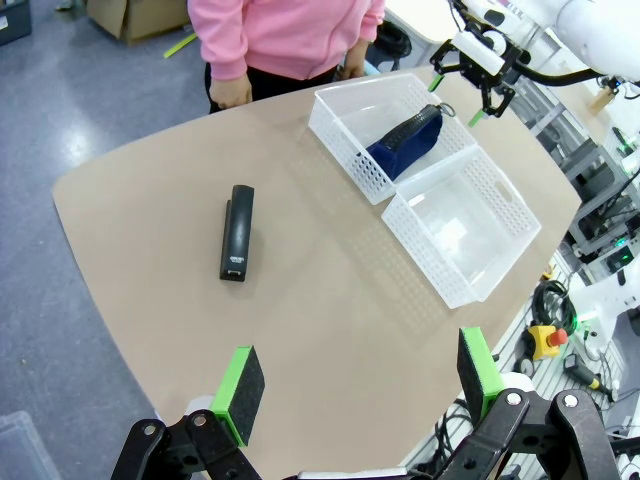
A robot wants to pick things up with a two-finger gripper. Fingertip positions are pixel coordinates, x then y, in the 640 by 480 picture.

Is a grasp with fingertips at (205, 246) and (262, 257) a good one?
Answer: Yes

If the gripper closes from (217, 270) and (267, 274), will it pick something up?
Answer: No

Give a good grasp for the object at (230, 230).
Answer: [[216, 232], [255, 238]]

